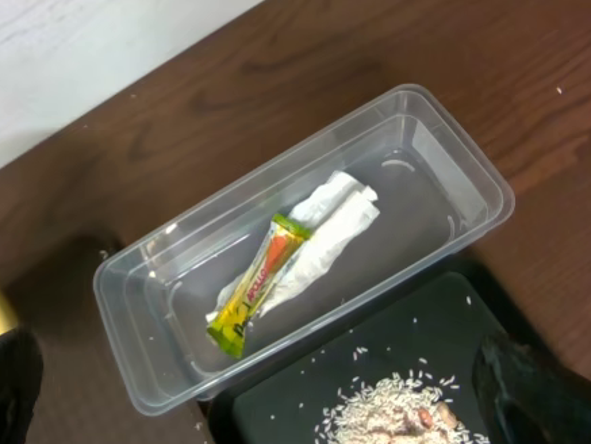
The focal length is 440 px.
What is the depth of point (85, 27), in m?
0.463
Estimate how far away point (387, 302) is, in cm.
40.2
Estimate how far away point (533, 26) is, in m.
0.445
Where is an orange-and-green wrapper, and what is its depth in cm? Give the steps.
Position in the image: (287, 236)
Edge pixels: (221, 348), (292, 220)
Apparent span = sqrt((292 - 221)^2 + (348 - 220)^2) = 146 px
True span: about 13.6 cm
Distance from the camera = focal length * true span / apparent span = 440 * 13.6 / 146 = 41.0 cm
